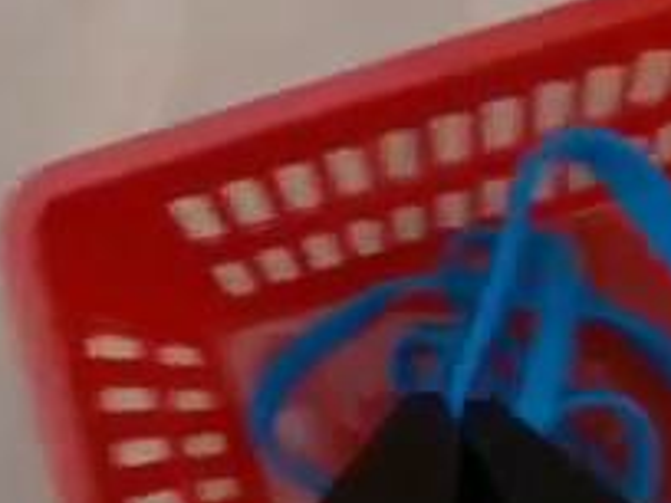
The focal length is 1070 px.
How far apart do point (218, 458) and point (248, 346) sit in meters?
0.022

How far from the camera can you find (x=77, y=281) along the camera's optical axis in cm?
14.0

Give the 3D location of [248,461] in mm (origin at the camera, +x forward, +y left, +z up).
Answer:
(175, 14, -35)

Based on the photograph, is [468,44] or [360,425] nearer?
[468,44]

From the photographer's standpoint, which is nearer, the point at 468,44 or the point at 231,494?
the point at 468,44

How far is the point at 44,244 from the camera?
0.436 ft

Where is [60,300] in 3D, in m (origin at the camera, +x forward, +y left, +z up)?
(0.134, 0.034, -0.006)

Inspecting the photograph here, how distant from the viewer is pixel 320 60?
7.63 inches

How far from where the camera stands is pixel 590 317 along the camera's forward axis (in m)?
0.179

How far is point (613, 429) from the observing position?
0.177 metres

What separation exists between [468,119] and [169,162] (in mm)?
42

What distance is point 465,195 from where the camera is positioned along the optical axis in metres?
0.165

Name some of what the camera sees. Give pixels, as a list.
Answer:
- band (504, 327)

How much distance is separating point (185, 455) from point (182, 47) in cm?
7.8

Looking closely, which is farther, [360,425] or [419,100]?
[360,425]

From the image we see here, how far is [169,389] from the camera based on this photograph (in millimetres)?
160

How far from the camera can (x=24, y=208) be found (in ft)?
0.432

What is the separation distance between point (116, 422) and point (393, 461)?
0.196 feet
